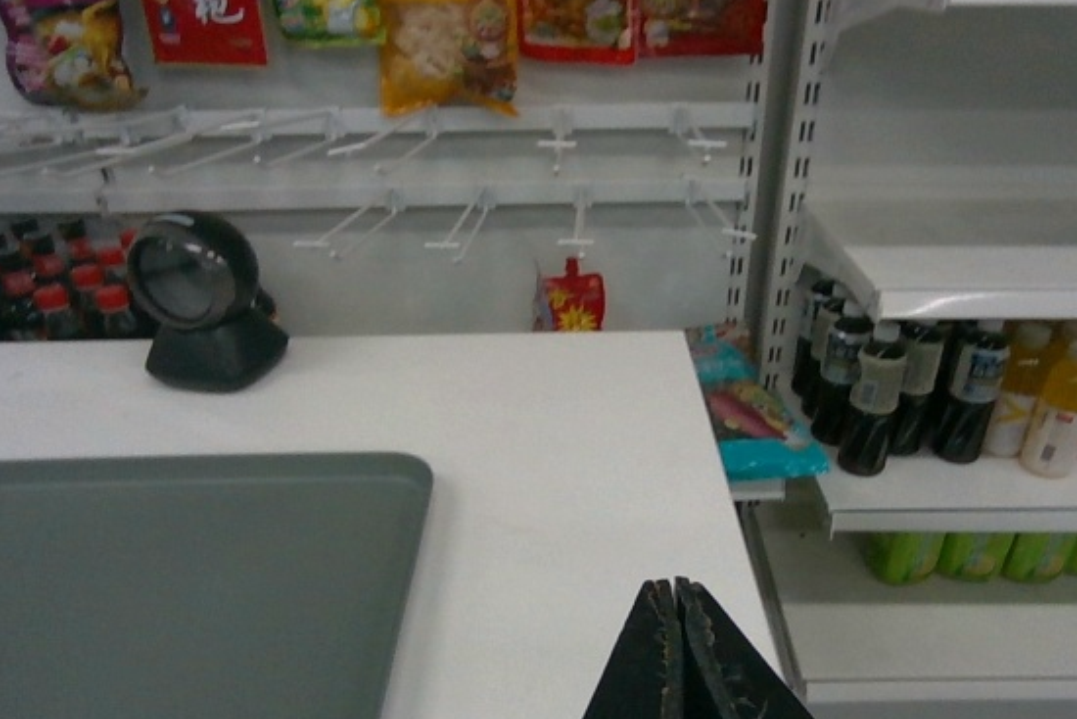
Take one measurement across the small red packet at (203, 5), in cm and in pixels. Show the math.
Real span ≈ 13.4 cm
Opposite edges: (143, 5), (257, 5)
Span in pixels = 257 - 143 = 114 px
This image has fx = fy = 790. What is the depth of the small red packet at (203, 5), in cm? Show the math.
Distance from the camera = focal length * real span / span in pixels = 790 * 13.4 / 114 = 92.9 cm
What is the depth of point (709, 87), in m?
1.02
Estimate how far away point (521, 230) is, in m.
1.11
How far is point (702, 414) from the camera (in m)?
0.60
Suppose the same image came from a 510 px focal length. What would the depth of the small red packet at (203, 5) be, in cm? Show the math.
Distance from the camera = focal length * real span / span in pixels = 510 * 13.4 / 114 = 59.9 cm
